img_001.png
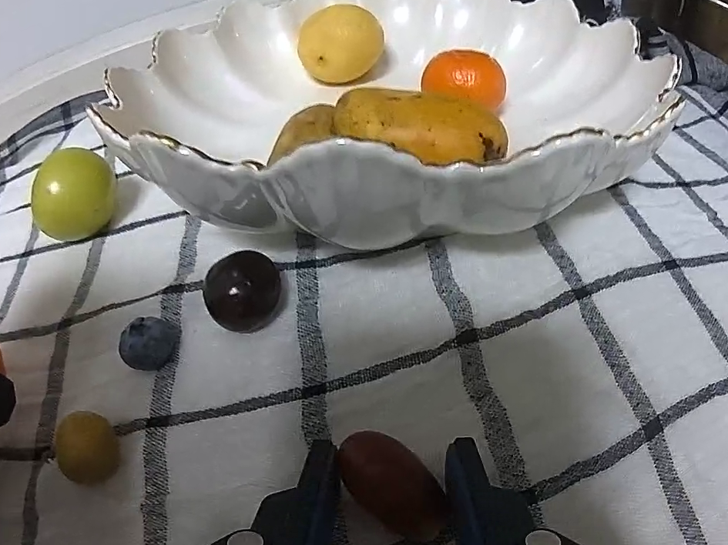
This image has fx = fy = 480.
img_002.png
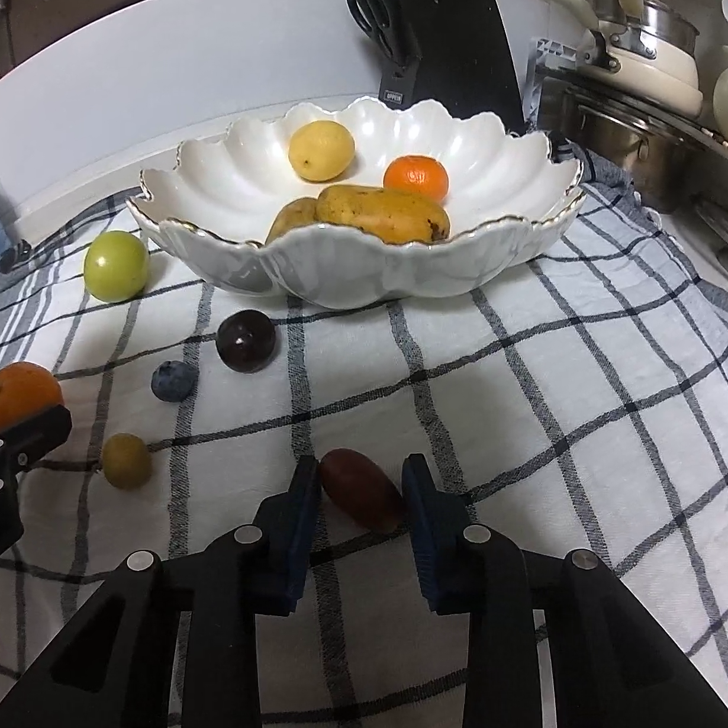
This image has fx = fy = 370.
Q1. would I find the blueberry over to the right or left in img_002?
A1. left

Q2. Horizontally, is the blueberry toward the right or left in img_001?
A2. left

